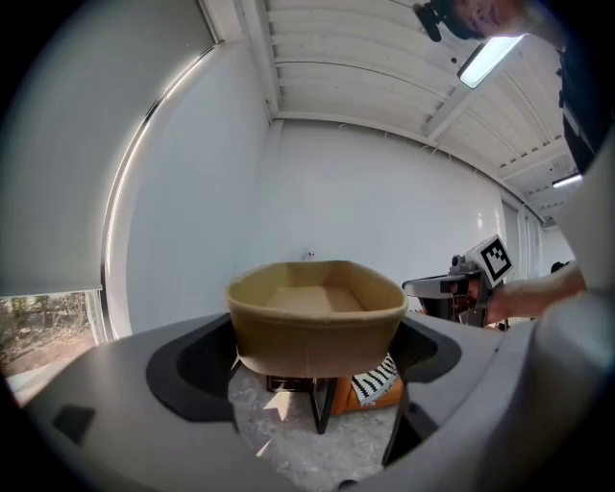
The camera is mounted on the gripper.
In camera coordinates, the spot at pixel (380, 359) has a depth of 0.076 metres.
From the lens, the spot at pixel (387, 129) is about 1.373 metres away.
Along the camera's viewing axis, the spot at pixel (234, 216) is 1.048 metres out.
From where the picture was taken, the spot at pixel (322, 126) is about 1.475 metres away.
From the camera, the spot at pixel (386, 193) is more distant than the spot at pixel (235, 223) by 0.337 metres.
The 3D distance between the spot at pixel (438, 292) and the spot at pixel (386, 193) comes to 1.530 metres.
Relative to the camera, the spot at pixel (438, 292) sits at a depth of 0.173 metres.
